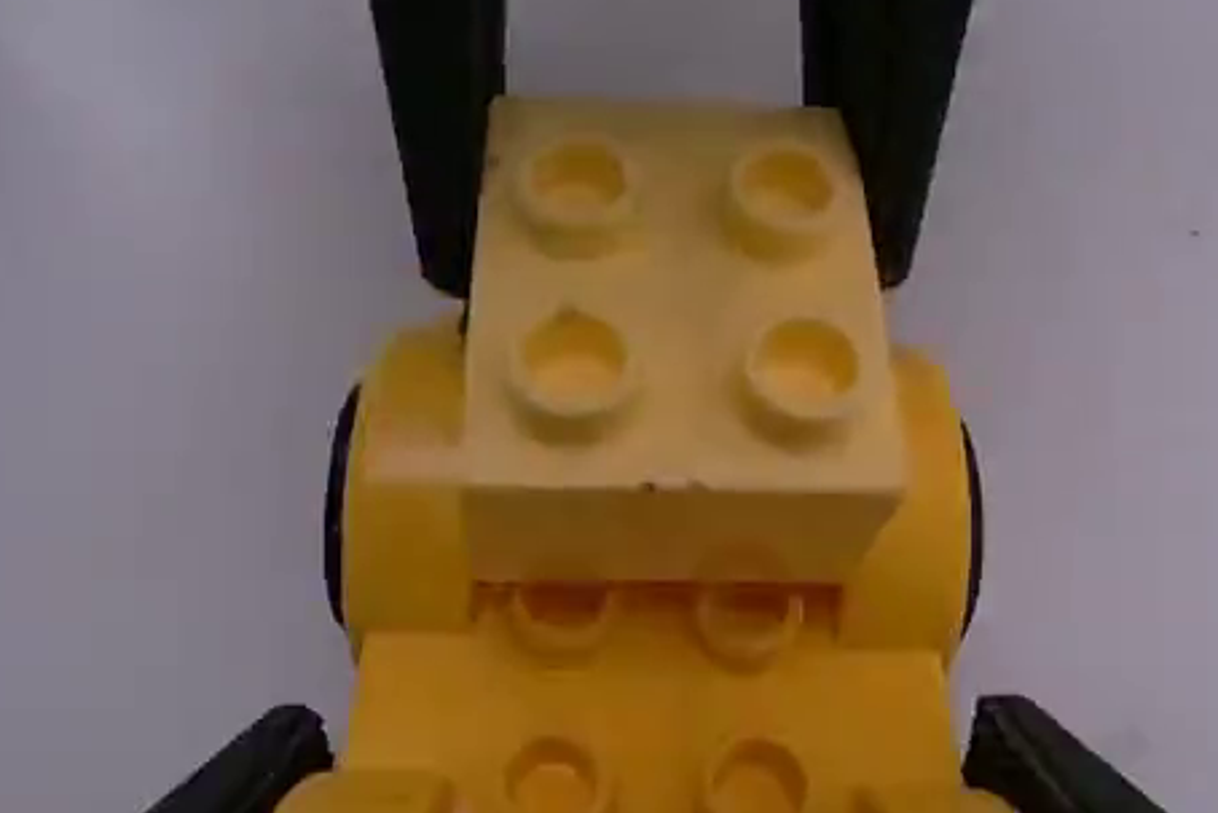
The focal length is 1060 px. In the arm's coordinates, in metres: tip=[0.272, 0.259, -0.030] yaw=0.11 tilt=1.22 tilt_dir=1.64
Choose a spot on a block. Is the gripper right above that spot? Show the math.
Block: pixel (682, 417)
Spot straight below the gripper: (660, 763)
Offset right in the image ≈ -0.001 m
Offset up in the image ≈ 0.011 m
Image right, in the arm's axes = (cos(yaw), sin(yaw)) = (cos(0.11), sin(0.11)) = (0.994, 0.110)
Image up, in the arm's axes = (-sin(yaw), cos(yaw)) = (-0.110, 0.994)
Move = offset right * image right + offset up * image up = -0.001 * (0.994, 0.110) + 0.011 * (-0.110, 0.994) = (-0.002, 0.011) m
New position = tip + move = (0.272, 0.259) + (-0.002, 0.011) = (0.270, 0.270) m
Distance to move = sqrt((-0.002)^2 + 0.011^2) = 0.011 m
Lined up (within 0.02 m)? 0.011 < 0.02, so yes
